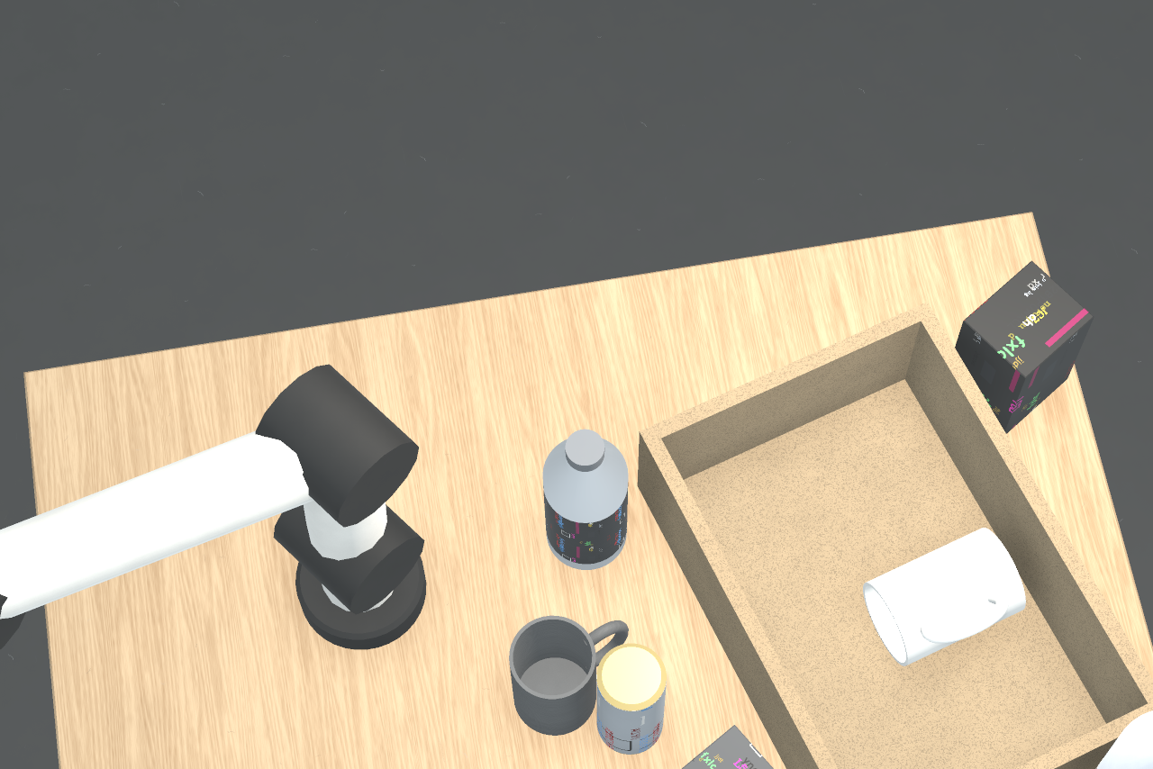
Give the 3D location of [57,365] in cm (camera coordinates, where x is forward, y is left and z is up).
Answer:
(281.5, 59.2, 2.2)

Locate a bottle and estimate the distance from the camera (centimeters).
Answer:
[585,501], 190.9 centimeters

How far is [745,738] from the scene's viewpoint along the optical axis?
1685mm

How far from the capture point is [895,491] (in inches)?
81.07

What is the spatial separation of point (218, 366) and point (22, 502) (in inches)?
28.39

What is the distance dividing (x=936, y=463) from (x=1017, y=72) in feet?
3.332

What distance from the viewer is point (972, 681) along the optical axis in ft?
6.539

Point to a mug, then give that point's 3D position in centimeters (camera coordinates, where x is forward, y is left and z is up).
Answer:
[558, 670], at (199.9, 1.4, -23.2)

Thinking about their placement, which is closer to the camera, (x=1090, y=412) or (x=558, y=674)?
(x=558, y=674)

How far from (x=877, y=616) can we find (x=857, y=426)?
0.171 meters

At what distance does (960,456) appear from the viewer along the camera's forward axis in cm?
204.3

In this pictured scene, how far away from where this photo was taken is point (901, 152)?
291.4 cm

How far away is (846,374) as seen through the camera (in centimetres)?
202.2

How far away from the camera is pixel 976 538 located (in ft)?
6.476

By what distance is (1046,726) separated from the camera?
1.978 metres

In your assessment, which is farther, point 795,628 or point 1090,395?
point 1090,395

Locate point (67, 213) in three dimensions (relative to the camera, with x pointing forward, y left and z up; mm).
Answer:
(2892, 597, 200)

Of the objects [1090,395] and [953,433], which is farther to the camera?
[1090,395]

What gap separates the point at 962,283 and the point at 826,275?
0.118 metres
